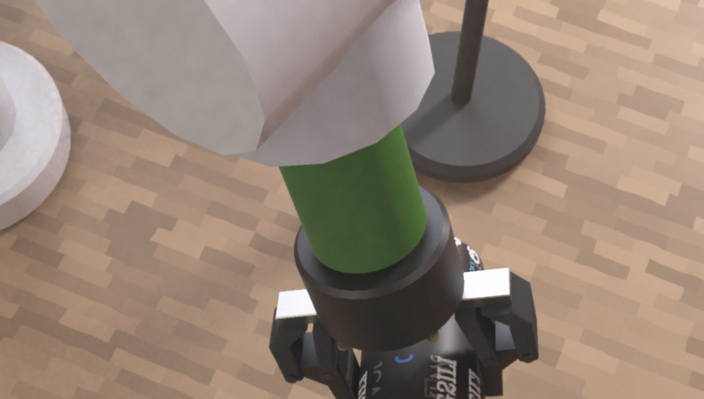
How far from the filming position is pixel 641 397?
2.253ft

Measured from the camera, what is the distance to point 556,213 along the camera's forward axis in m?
0.74

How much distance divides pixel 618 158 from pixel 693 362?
5.56 inches

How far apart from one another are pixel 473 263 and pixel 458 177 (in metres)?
0.22

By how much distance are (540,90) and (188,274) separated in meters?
0.25

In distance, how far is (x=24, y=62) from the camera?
2.443 ft

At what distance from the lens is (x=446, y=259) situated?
1.391 feet

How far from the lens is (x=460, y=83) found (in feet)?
2.41

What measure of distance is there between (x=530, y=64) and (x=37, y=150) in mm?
325

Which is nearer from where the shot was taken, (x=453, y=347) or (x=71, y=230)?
(x=453, y=347)

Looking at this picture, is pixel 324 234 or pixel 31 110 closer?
pixel 324 234

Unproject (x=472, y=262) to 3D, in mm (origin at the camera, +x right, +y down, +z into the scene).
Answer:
(54, 28, 524)

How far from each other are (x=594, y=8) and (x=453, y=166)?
172mm

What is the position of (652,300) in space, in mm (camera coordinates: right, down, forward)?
(182, 61, 715)

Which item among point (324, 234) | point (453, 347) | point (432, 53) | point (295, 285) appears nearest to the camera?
point (324, 234)

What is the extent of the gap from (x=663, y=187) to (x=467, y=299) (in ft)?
1.13

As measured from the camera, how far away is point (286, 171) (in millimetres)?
391

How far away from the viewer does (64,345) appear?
27.39 inches

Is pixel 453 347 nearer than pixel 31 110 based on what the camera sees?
Yes

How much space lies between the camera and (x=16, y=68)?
743 millimetres

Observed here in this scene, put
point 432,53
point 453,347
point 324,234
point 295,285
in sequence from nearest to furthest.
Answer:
point 324,234
point 453,347
point 295,285
point 432,53

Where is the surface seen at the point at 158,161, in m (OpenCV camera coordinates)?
(-0.123, -0.024, 0.754)

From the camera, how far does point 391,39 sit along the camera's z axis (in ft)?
1.12
